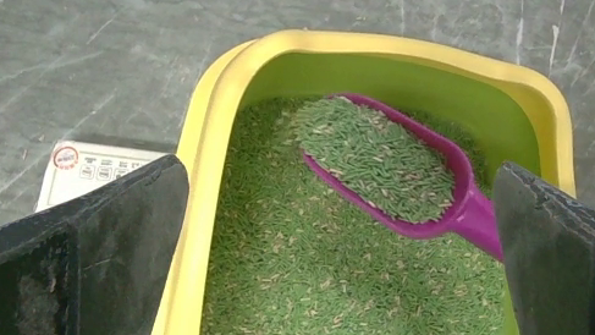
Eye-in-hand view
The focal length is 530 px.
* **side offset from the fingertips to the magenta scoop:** Right: 6 centimeters
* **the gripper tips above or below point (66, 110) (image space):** Below
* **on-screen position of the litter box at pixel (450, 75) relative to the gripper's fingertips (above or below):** Above
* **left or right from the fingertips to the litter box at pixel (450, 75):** Right
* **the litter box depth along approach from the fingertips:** 18 centimeters
